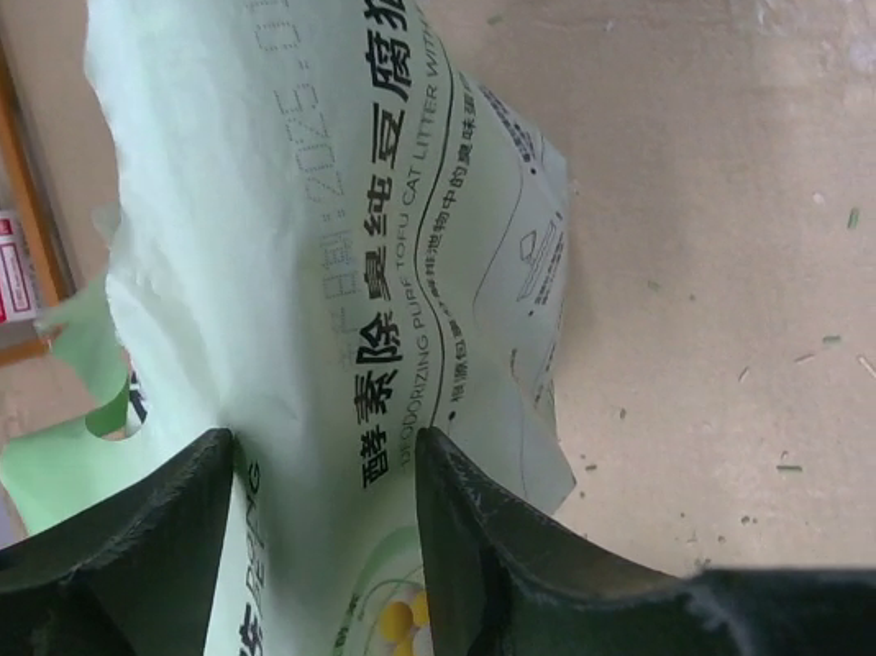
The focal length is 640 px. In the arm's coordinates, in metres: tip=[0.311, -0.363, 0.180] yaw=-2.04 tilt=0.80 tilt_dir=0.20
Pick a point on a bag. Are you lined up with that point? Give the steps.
Bag: pixel (338, 271)
Going straight down, the gripper lands at: (324, 445)
Gap right in the image ≈ 0.008 m
Gap up in the image ≈ 0.041 m
Image right, in the arm's axes = (cos(yaw), sin(yaw)) = (cos(-2.04), sin(-2.04)) = (-0.452, -0.892)
Image up, in the arm's axes = (-sin(yaw), cos(yaw)) = (0.892, -0.452)
Move = gap right × image right + gap up × image up = 0.008 × (-0.452, -0.892) + 0.041 × (0.892, -0.452) = (0.033, -0.026) m
Target = tip + move = (0.311, -0.363) + (0.033, -0.026) = (0.344, -0.389) m
Distance to move = √(0.033² + (-0.026)²) = 0.042 m
Lined up (within 0.02 m)? 0.042 ≥ 0.02, so no
